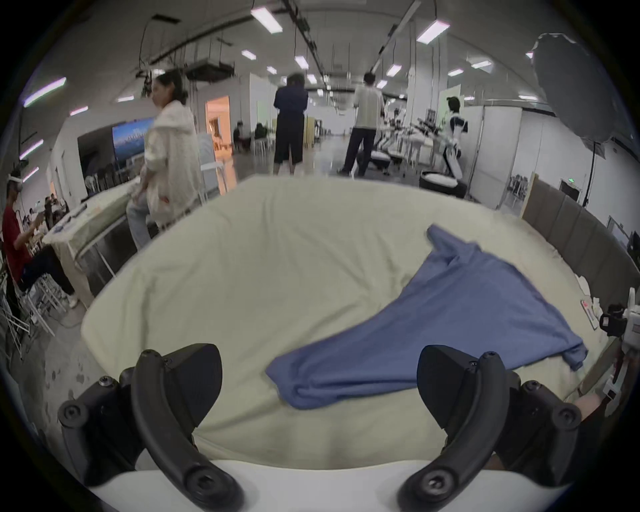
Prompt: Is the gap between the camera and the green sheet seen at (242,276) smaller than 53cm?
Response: yes

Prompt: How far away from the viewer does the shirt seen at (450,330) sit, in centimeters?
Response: It's roughly 25.9cm from the lens.

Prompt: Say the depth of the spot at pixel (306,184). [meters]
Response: Looks like 0.879m.

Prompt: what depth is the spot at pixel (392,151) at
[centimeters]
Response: Its depth is about 444.7cm.

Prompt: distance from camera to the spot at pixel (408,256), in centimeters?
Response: Maybe 42.3cm.

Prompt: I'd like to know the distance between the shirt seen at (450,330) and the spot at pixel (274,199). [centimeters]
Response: Best guess: 69.6cm.

